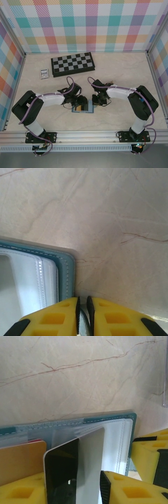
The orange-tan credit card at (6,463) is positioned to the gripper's left.
